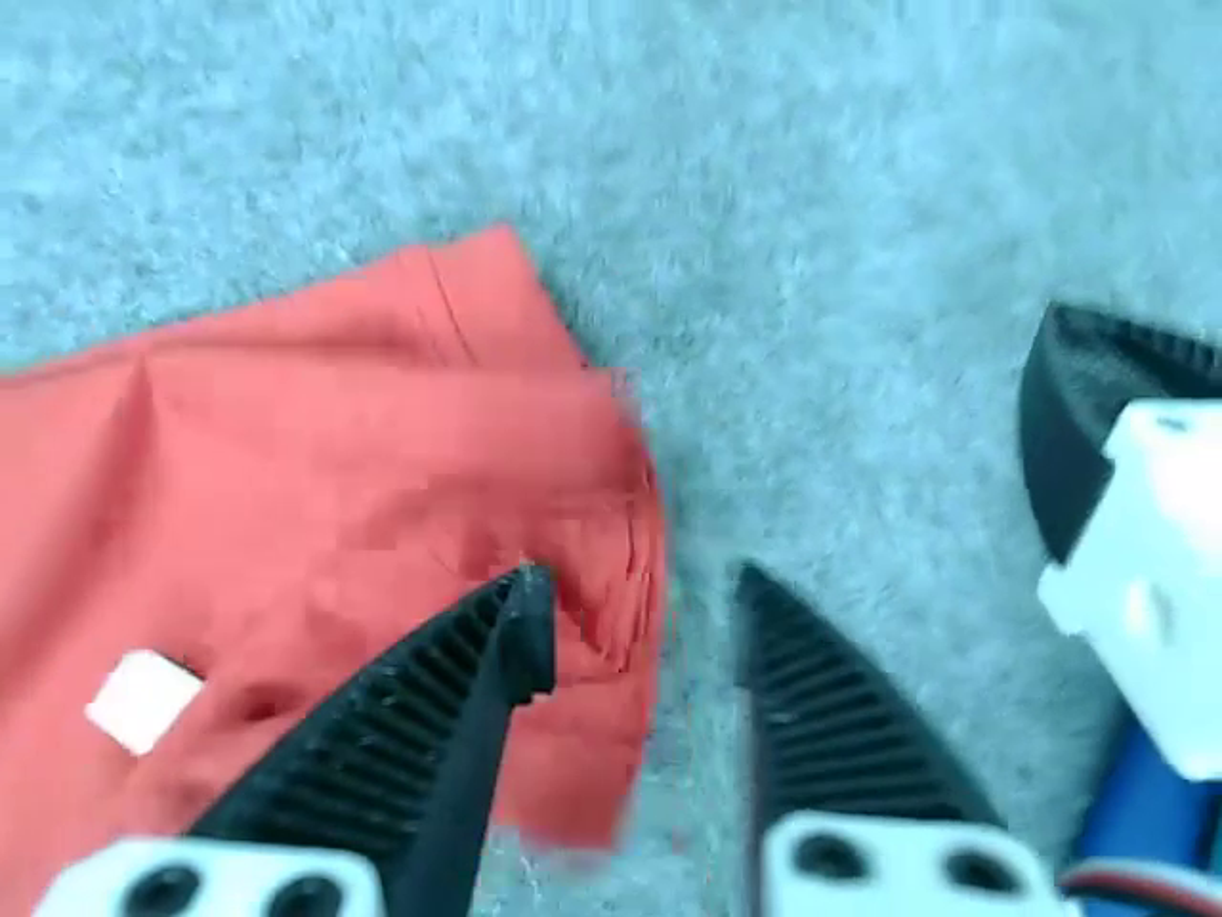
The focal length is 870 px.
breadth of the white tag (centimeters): 1.8
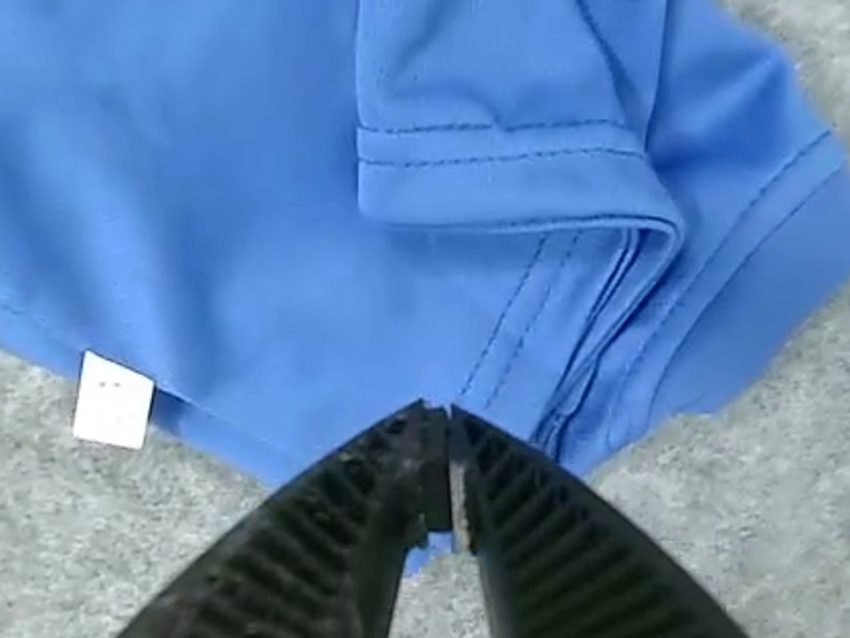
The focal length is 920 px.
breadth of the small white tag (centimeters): 1.6
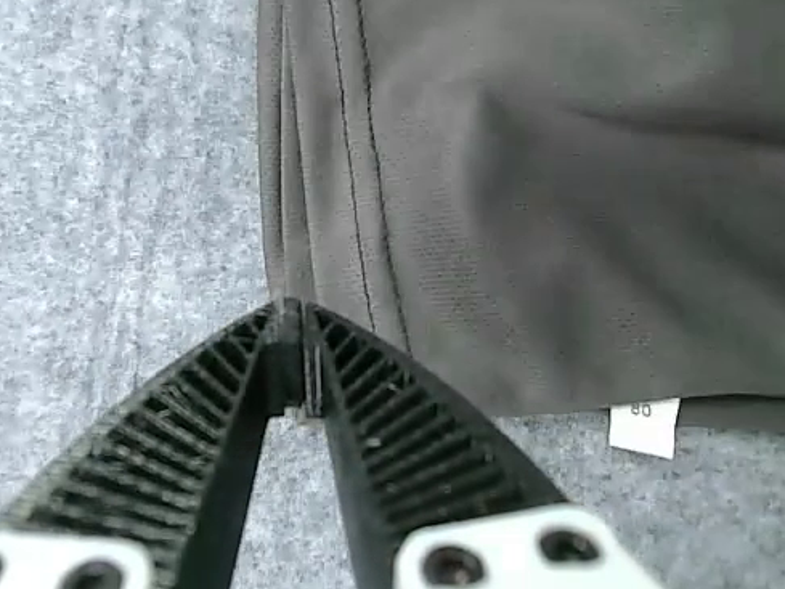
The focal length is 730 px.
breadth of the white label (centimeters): 1.5
